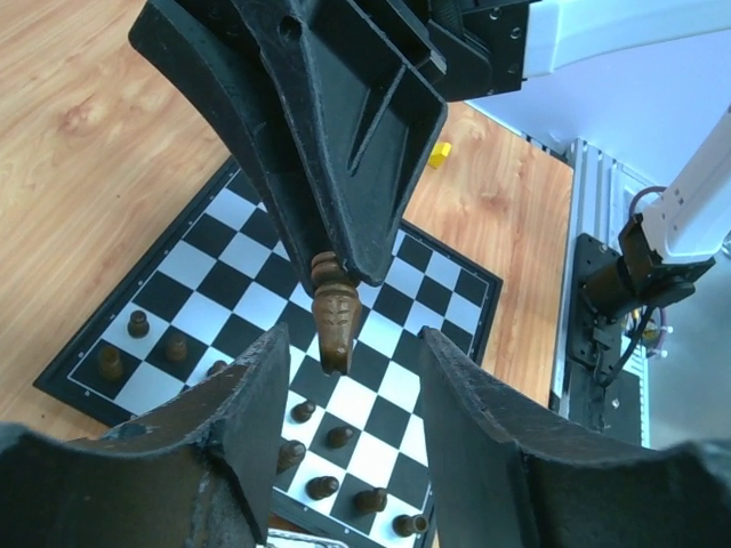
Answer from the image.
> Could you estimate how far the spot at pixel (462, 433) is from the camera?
Approximately 8.5 centimeters.
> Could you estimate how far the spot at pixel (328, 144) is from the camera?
Approximately 15.3 centimeters.
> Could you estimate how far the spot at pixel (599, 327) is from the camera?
Approximately 59.2 centimeters.
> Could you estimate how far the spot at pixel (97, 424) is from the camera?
Approximately 35.4 centimeters.
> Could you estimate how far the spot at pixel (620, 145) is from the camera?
Approximately 79.5 centimeters.
